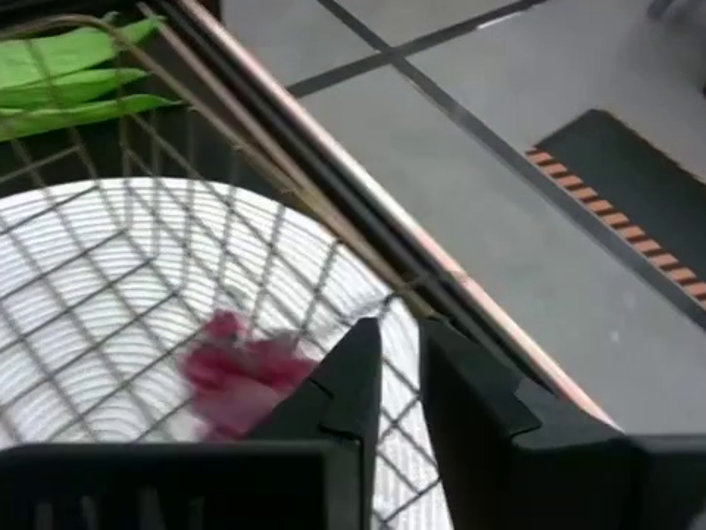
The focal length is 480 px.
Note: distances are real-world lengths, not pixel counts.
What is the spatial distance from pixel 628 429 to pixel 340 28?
168.2cm

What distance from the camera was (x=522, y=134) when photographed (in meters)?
1.683

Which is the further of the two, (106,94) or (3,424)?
(106,94)

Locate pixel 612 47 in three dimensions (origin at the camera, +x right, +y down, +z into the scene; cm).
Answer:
(116.0, -96.8, 208.5)

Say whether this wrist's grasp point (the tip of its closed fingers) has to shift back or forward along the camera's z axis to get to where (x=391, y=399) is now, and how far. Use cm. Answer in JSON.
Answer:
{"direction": "forward", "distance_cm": 15.6}

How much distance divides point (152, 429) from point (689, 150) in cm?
212.1

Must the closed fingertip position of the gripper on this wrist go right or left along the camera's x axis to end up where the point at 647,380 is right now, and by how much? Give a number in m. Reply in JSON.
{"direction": "right", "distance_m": 0.762}

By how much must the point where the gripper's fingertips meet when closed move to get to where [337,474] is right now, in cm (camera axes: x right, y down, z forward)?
(-1.4, 0.1, -6.6)

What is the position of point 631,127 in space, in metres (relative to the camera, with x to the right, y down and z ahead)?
(1.073, -0.529, 1.799)

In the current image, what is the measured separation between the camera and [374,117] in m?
1.622

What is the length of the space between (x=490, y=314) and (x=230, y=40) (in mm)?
306

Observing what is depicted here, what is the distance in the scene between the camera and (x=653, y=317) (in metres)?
1.342

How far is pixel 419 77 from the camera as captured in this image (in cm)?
178.0

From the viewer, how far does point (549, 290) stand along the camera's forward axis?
1338 millimetres

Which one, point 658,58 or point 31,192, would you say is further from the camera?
point 658,58

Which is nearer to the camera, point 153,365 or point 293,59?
point 153,365

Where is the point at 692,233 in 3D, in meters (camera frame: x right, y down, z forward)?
(1.119, -0.104, 1.538)

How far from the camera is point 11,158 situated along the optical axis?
0.321 meters

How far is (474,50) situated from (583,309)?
117.6cm

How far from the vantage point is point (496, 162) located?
1.589m

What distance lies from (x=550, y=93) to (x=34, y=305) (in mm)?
1968

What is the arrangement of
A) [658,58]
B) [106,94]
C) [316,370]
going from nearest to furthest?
1. [316,370]
2. [106,94]
3. [658,58]

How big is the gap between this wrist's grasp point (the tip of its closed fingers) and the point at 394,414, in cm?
16.6

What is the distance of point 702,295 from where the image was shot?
55.46 inches

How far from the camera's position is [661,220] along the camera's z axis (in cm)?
155.0

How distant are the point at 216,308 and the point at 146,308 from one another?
39 millimetres

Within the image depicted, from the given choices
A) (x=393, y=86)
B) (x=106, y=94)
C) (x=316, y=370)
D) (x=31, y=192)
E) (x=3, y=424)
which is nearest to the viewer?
(x=316, y=370)
